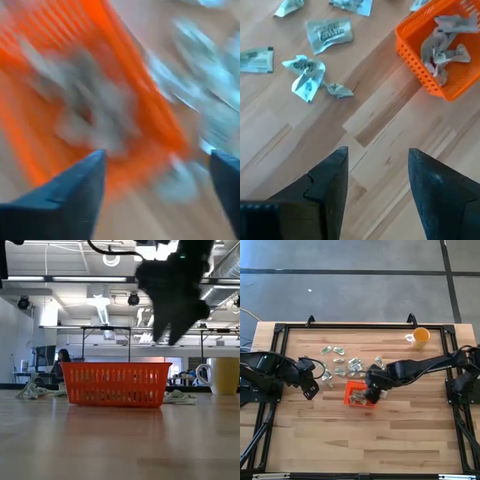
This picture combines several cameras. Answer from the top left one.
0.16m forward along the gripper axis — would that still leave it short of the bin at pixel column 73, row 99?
nope

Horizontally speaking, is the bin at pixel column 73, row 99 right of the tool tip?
nope

